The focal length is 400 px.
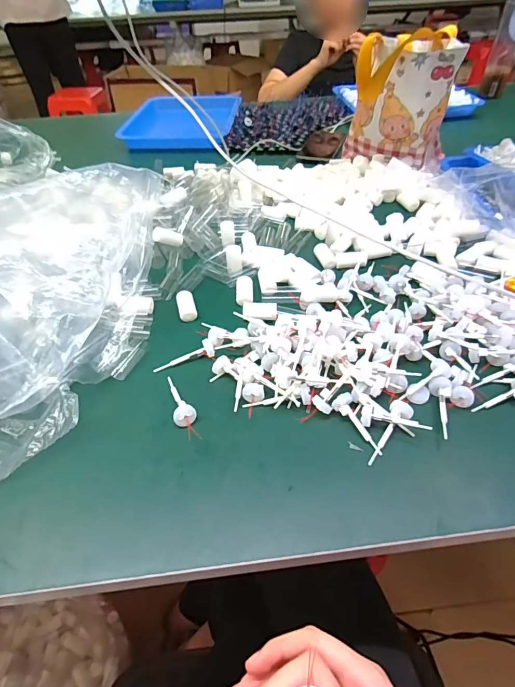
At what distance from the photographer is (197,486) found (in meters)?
0.34

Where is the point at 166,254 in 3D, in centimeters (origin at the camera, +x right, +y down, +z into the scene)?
(-13.2, -12.9, 58.7)

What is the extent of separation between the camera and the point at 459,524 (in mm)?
314

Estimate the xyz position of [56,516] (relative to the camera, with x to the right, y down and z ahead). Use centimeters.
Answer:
(-16.6, 14.3, 33.2)

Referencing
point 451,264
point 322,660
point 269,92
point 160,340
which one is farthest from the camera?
point 269,92

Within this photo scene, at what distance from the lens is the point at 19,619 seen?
27.42 inches

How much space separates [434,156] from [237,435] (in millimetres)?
715

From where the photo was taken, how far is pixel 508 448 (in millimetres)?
364

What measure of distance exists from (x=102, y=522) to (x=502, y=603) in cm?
99.2

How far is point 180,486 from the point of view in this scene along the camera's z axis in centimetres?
34.1

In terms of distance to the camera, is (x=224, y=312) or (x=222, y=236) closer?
(x=224, y=312)

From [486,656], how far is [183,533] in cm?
61.1

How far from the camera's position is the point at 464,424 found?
380mm

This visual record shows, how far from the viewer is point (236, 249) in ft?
1.81

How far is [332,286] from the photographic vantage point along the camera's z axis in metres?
0.51

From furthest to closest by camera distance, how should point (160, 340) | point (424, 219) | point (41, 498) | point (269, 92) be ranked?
point (269, 92) → point (424, 219) → point (160, 340) → point (41, 498)

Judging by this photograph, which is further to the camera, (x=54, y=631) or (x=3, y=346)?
(x=54, y=631)

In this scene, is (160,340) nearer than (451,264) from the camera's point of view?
Yes

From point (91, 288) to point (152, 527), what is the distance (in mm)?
228

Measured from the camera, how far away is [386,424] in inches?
14.55

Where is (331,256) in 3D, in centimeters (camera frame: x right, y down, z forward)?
(10.4, -12.1, 56.5)

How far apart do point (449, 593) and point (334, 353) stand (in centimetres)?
84.5

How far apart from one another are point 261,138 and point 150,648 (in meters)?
1.08
